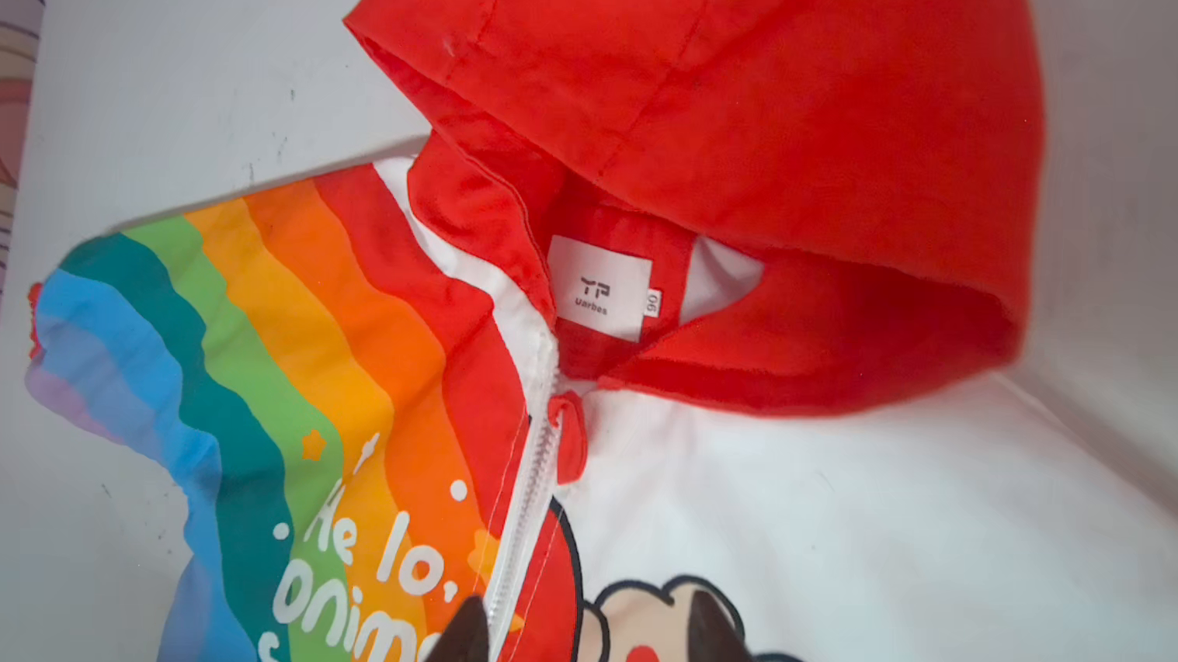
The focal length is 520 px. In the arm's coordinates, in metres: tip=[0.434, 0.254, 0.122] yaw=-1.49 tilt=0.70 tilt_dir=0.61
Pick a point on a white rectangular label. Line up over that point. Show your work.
White rectangular label: pixel (602, 280)
Going straight down, the gripper lands at: (713, 513)
Gap right in the image ~ -0.040 m
Gap up in the image ~ 0.080 m
Image right, in the arm's axes = (cos(yaw), sin(yaw)) = (cos(-1.49), sin(-1.49)) = (0.081, -0.997)
Image up, in the arm's axes = (-sin(yaw), cos(yaw)) = (0.997, 0.081)
Move = gap right * image right + gap up * image up = -0.040 * (0.081, -0.997) + 0.080 * (0.997, 0.081) = (0.077, 0.046) m
New position = tip + move = (0.434, 0.254) + (0.077, 0.046) = (0.511, 0.300) m
Distance to move = sqrt(0.077**2 + 0.046**2) = 0.090 m
Already lined up (within 0.02 m)? 0.090 >= 0.02, so no
